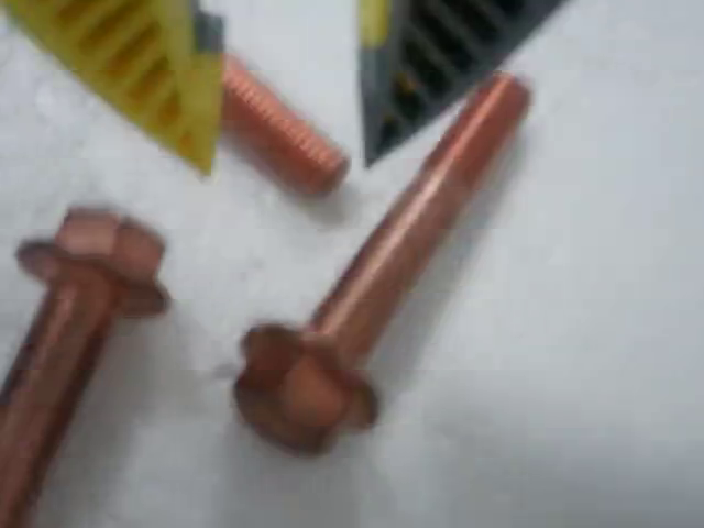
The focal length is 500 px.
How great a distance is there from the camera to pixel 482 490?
19.9 cm

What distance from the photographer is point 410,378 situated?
0.201m

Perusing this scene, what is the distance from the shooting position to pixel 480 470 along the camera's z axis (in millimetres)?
198

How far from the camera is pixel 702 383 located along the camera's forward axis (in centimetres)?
16.0
